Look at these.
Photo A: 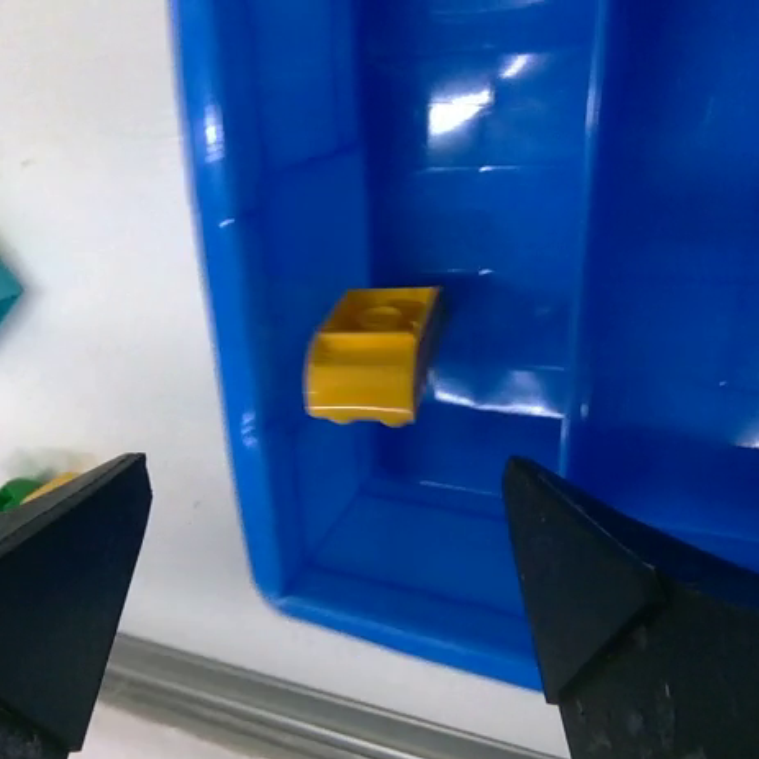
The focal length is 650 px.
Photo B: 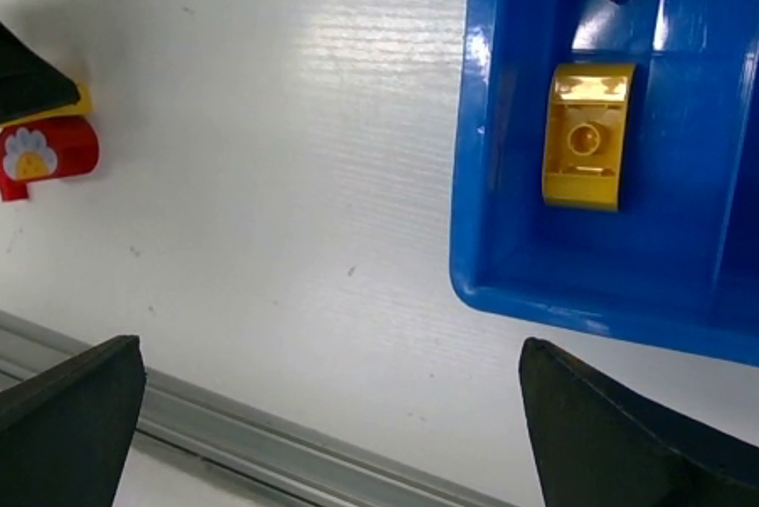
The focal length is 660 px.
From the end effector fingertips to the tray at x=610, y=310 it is 126 millimeters.
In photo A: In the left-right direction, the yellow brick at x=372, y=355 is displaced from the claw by 12 millimeters to the right.
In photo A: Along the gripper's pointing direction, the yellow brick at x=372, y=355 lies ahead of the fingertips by 42 millimeters.
